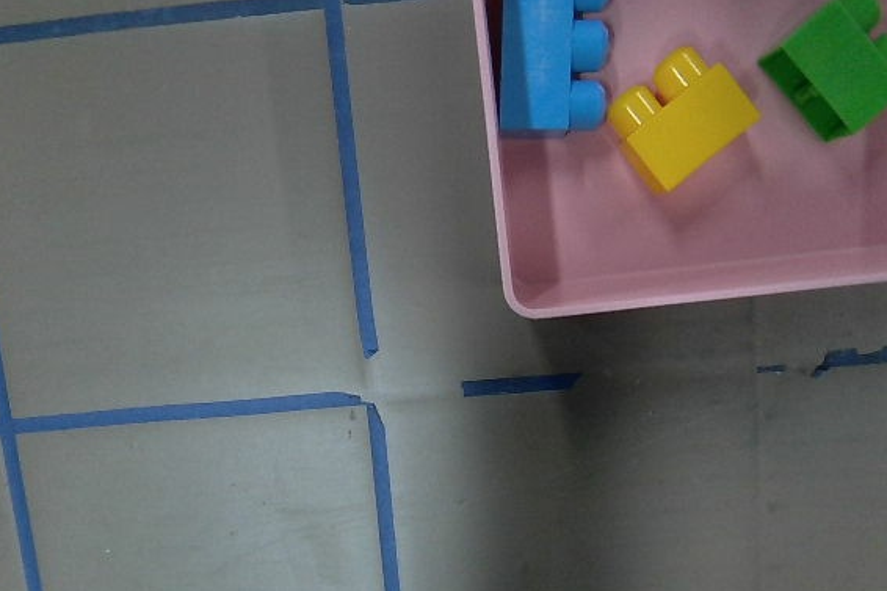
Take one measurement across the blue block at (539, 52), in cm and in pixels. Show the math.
Actual size ≈ 5.8 cm
Opposite edges: (501, 51), (606, 55)
Size in pixels = √((606 - 501)² + (55 - 51)²) = 105 px
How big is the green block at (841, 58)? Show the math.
Actual size ≈ 6.2 cm
Opposite edges: (809, 20), (883, 109)
Size in pixels = √((883 - 809)² + (109 - 20)²) = 116 px
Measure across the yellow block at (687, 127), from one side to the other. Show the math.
Actual size ≈ 4.9 cm
Opposite edges: (658, 90), (711, 156)
Size in pixels = √((711 - 658)² + (156 - 90)²) = 85 px
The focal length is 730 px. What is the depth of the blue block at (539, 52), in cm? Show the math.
Depth = focal length · actual size / size in pixels = 730 · 5.8 / 105 = 40.3 cm
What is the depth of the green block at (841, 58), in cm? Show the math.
Depth = focal length · actual size / size in pixels = 730 · 6.2 / 116 = 39.0 cm
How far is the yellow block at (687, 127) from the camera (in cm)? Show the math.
Depth = focal length · actual size / size in pixels = 730 · 4.9 / 85 = 42.1 cm
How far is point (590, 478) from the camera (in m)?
0.459
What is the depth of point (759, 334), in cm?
44.3
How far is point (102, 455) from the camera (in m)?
0.468
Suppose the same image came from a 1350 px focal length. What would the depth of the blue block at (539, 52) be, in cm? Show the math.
Depth = focal length · actual size / size in pixels = 1350 · 5.8 / 105 = 74.6 cm
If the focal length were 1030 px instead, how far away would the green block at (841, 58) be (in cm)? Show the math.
Depth = focal length · actual size / size in pixels = 1030 · 6.2 / 116 = 55.1 cm
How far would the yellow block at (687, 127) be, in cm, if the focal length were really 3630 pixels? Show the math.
Depth = focal length · actual size / size in pixels = 3630 · 4.9 / 85 = 209.3 cm
